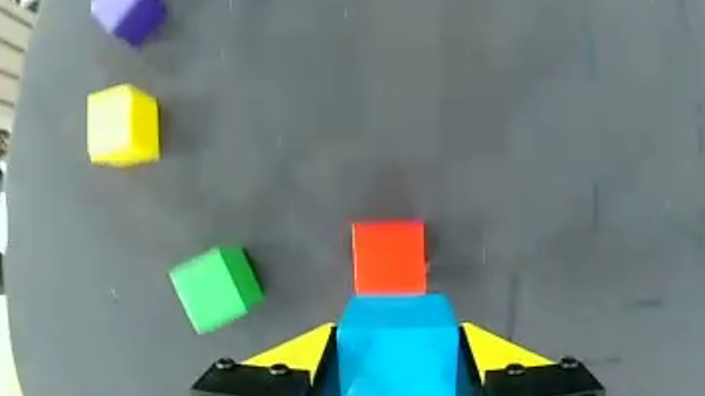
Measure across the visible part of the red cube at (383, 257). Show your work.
Physical span ≈ 3.1 cm
Edge pixels: (353, 257), (426, 257)
Span in the image = 426 - 353 = 73 px
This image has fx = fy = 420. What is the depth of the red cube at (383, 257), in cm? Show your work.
Distance = focal length × physical span / span in the image = 420 × 3.1 / 73 = 17.8 cm
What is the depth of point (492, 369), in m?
0.09
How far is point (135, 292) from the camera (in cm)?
19.4
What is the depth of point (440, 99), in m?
0.21
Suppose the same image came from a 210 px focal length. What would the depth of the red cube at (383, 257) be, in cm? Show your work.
Distance = focal length × physical span / span in the image = 210 × 3.1 / 73 = 8.9 cm
